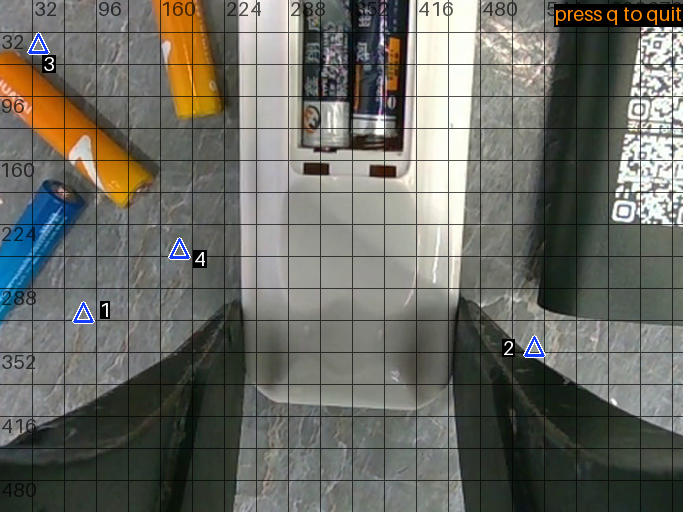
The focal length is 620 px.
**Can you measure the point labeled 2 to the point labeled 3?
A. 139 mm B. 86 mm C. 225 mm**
A

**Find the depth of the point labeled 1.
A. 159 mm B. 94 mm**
A

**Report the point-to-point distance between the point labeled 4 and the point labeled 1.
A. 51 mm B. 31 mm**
B

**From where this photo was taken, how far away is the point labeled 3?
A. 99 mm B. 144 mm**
B

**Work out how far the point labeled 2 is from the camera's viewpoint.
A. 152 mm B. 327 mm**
A

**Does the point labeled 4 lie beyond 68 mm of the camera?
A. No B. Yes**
B

